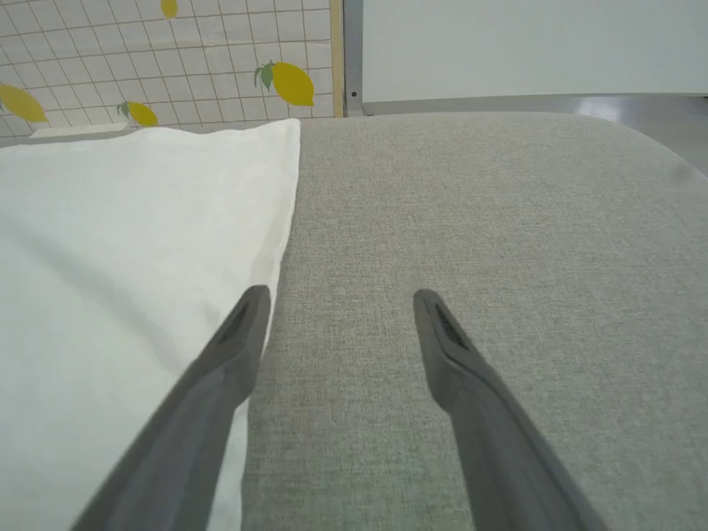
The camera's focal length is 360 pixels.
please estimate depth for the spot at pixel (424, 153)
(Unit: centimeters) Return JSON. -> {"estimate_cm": 26.6}
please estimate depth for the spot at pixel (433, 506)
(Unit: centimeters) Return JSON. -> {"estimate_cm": 11.6}
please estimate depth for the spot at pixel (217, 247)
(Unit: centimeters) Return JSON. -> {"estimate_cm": 18.7}
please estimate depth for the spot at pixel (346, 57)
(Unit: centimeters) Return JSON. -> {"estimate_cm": 83.1}
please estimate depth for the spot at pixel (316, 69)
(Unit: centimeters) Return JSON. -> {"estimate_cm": 72.6}
